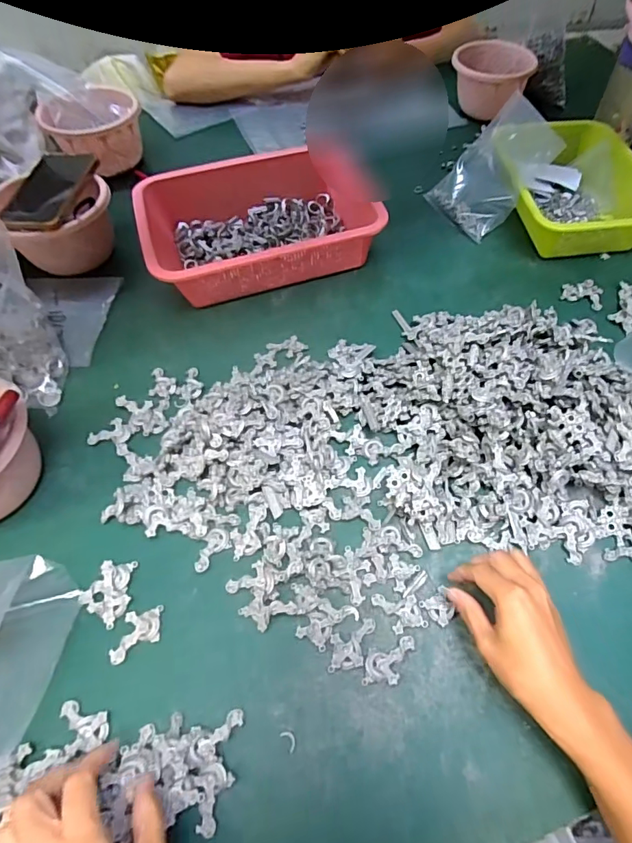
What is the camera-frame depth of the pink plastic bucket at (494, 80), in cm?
87.8
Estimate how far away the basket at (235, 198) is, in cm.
67.0
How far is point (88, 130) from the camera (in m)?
0.716
